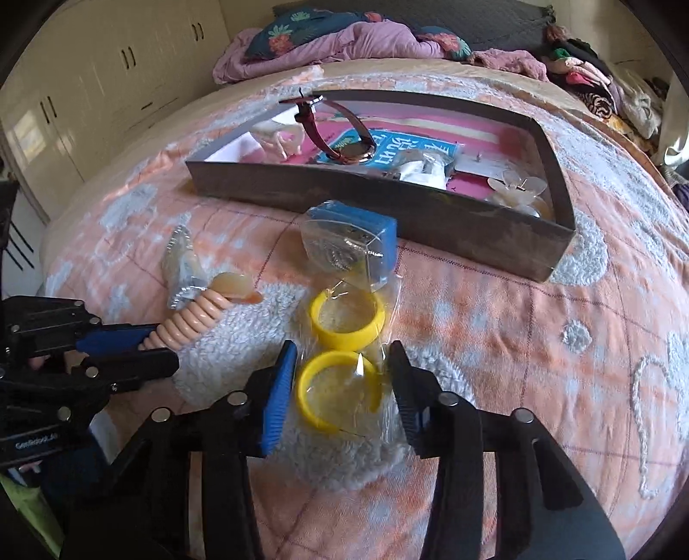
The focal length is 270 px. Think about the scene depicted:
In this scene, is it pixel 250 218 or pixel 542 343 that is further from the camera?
pixel 250 218

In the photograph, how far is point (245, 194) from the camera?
191 mm

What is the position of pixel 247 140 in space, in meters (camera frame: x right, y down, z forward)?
(-0.108, -0.162, 0.256)

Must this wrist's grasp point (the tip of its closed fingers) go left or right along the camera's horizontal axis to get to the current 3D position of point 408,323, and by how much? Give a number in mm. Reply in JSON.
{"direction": "right", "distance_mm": 30}

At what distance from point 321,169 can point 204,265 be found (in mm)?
99

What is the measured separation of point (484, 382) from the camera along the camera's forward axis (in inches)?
3.88

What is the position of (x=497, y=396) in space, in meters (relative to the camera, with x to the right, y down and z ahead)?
(0.067, 0.049, 0.093)

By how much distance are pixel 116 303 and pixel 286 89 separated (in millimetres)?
594

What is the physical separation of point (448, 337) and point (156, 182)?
1.313 feet

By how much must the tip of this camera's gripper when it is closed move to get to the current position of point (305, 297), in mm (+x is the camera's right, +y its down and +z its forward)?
(-21, -29, 9)

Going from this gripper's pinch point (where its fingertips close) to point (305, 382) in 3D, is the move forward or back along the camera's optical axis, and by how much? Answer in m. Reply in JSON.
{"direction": "back", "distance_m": 0.023}

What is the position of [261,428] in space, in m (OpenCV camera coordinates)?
(-0.024, 0.043, 0.068)

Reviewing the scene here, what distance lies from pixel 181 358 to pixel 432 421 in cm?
13.0

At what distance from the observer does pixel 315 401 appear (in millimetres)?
105

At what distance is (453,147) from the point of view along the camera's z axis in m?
0.214

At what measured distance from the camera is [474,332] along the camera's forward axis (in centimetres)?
11.3

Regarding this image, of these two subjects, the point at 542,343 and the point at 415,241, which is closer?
the point at 542,343

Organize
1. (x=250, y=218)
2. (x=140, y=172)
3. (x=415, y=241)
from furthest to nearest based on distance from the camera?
1. (x=140, y=172)
2. (x=250, y=218)
3. (x=415, y=241)

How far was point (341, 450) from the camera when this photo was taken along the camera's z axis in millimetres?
92

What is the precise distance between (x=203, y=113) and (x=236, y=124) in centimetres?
41.4

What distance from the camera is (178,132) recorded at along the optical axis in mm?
511

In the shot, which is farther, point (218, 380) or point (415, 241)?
point (415, 241)

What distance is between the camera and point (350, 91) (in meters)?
0.290

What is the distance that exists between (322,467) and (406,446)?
0.035 m

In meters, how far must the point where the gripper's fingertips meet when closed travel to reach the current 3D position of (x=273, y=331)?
0.038

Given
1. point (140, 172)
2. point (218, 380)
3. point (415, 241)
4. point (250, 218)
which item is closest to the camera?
point (218, 380)

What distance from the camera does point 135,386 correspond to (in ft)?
0.296
